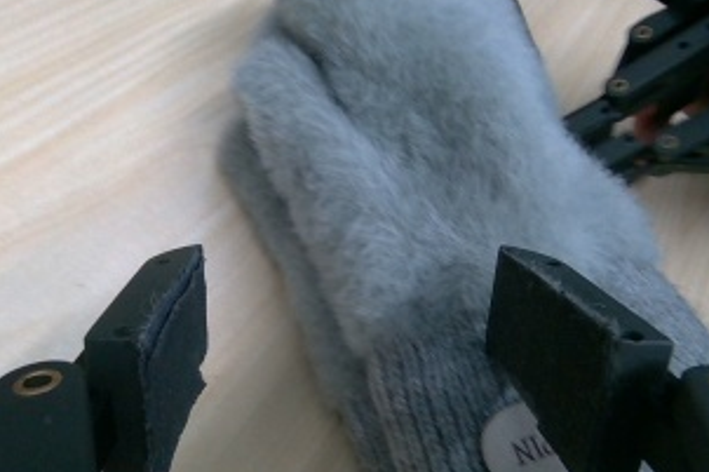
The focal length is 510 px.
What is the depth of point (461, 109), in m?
0.156
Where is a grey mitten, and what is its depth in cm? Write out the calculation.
Pixel: (407, 163)
Opposite edges: (301, 321), (613, 180)
Size in pixels = √((613 − 301)² + (321 − 180)²) = 342 px
Actual size ≈ 10.7 cm
Distance from the camera = focal length × actual size ÷ size in pixels = 510 × 10.7 ÷ 342 = 16.0 cm
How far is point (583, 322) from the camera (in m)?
0.075
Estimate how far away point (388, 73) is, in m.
0.163
